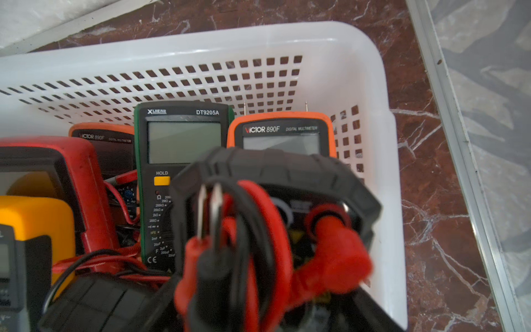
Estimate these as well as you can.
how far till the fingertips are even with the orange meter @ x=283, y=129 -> 0.071 metres.
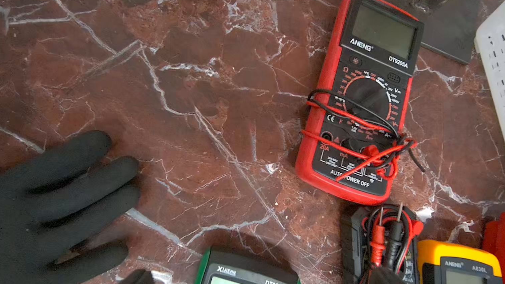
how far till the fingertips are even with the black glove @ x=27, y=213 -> 0.065 metres.
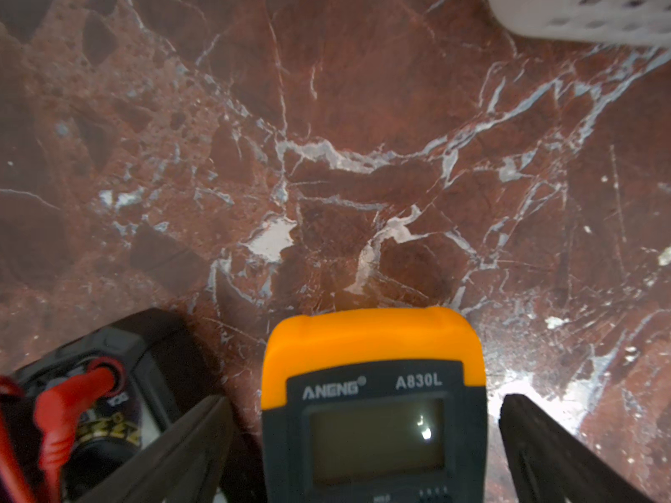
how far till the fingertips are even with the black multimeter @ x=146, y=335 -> 0.011 metres.
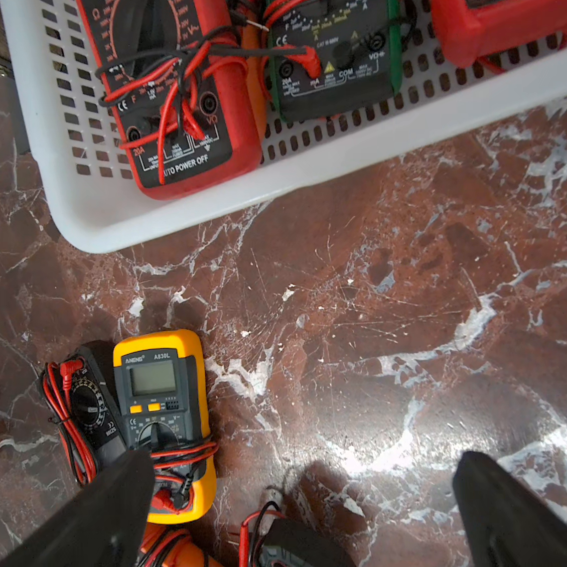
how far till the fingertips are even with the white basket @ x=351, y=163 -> 0.081 metres.
